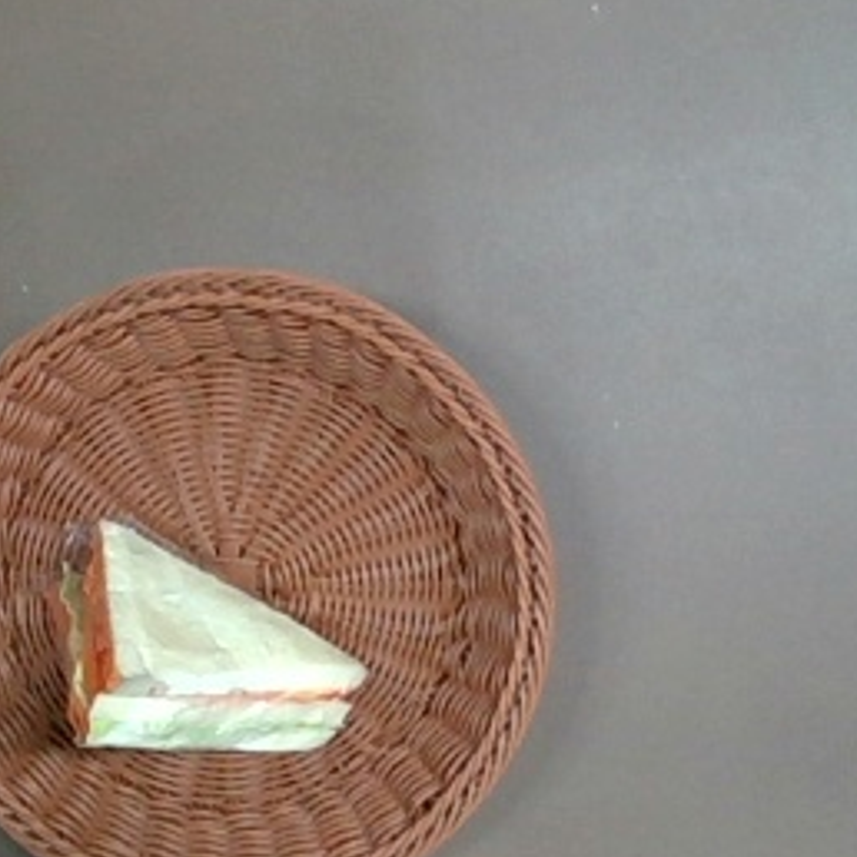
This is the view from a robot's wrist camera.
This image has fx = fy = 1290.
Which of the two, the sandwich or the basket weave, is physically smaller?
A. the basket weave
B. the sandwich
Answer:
B. the sandwich
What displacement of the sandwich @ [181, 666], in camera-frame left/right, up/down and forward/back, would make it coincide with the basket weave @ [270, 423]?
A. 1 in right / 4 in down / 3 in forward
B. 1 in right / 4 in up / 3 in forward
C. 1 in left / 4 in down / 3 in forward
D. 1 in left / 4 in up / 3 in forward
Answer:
B. 1 in right / 4 in up / 3 in forward
